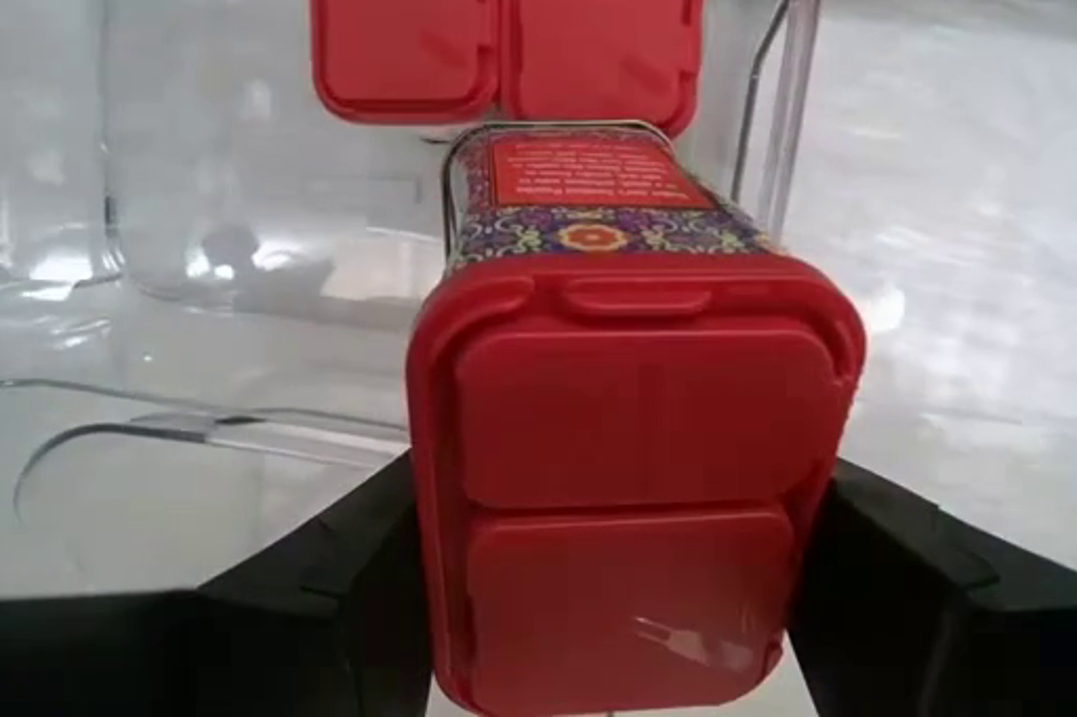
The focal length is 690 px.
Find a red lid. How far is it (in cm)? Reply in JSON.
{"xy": [404, 11], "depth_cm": 16.7}
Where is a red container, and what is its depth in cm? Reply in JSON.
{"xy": [640, 350], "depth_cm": 6.6}
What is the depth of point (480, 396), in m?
0.07
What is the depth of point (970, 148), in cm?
23.7
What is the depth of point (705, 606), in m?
0.08
